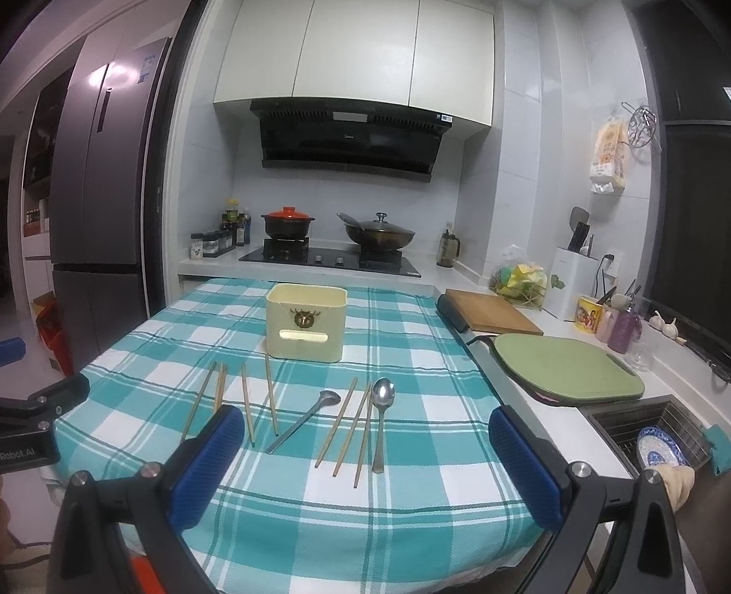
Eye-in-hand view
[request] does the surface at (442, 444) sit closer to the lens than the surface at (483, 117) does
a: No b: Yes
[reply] b
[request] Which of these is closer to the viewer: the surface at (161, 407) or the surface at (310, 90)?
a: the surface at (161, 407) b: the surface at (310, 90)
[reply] a
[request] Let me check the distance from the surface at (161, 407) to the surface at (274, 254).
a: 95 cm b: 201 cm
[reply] a
